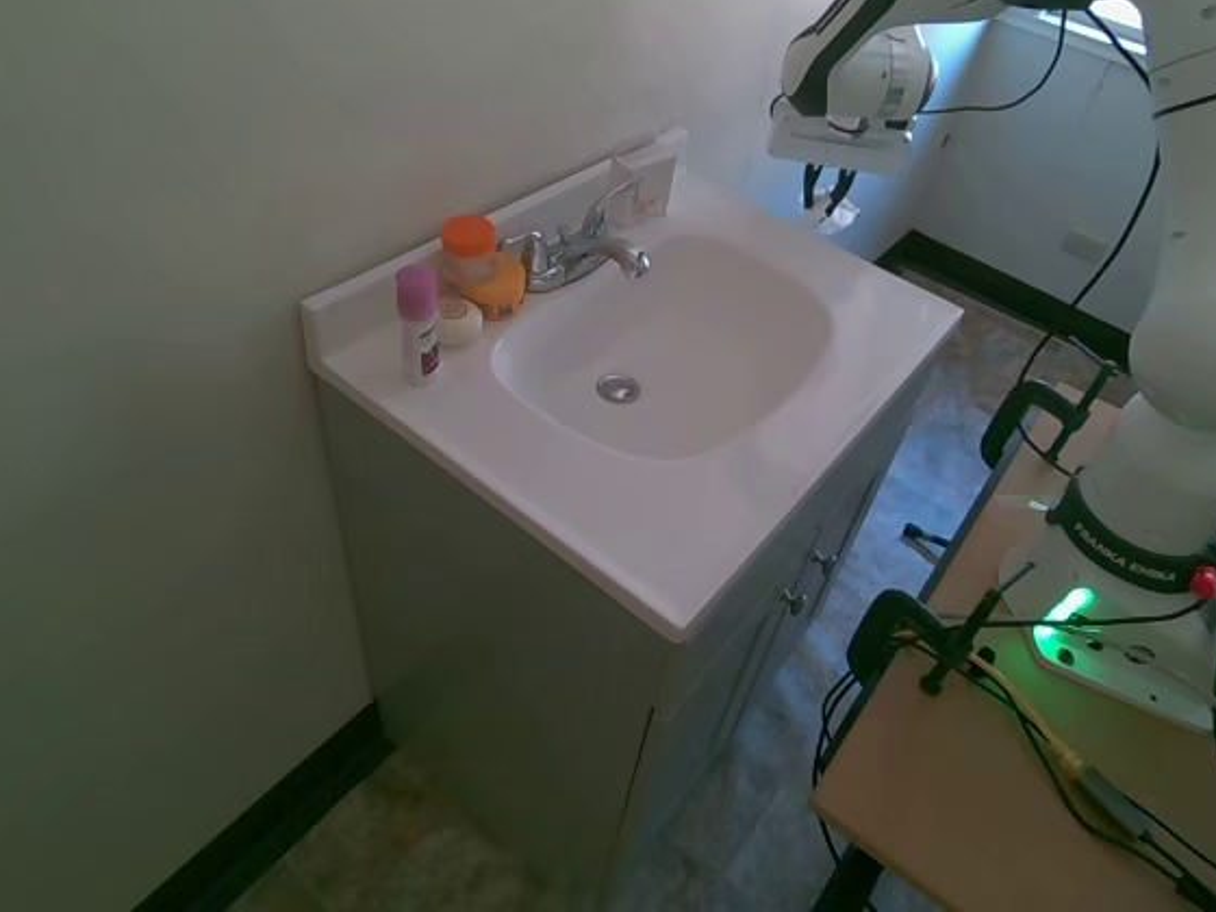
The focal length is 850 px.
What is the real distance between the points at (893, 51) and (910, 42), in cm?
2.9
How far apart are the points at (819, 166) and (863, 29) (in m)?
0.341
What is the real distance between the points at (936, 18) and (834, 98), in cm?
16.3
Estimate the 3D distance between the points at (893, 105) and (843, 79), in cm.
8.0
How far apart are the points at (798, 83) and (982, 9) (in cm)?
22.5
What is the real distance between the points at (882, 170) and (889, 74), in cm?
22.7
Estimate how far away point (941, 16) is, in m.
0.839
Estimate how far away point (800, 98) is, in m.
0.996
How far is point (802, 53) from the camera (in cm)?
98.2
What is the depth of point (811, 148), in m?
1.189
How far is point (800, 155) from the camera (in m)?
1.198
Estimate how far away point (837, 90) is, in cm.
97.9
